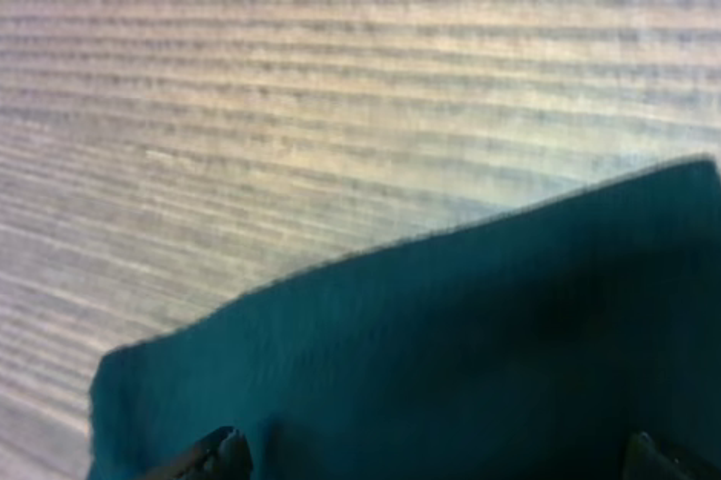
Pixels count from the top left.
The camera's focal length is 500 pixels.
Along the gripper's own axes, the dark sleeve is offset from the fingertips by 1 centimetre to the right, 1 centimetre up and 2 centimetres forward.
